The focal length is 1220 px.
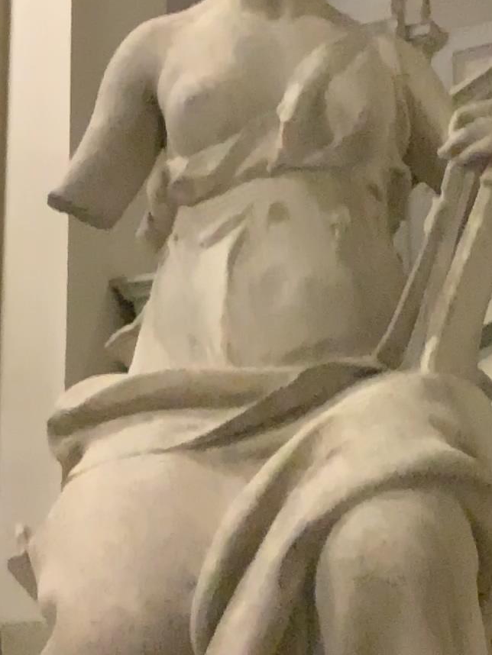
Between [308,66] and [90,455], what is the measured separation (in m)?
1.04

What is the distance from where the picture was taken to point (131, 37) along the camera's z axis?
304 cm

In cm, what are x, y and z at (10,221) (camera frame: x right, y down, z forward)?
(-92, -42, 489)

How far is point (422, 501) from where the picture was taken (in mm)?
2048

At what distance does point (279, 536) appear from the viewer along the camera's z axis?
6.85 feet

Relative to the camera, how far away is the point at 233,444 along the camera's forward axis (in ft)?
8.16

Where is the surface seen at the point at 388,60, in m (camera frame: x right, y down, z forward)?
(0.35, -0.65, 2.96)

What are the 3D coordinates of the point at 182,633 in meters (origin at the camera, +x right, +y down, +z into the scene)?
(-0.11, 0.53, 2.16)

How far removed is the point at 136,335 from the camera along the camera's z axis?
278 centimetres

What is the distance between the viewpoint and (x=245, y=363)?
2598 mm

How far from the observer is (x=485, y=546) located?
7.07ft

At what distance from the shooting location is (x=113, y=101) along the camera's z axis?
2997mm

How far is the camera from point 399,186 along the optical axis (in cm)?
286
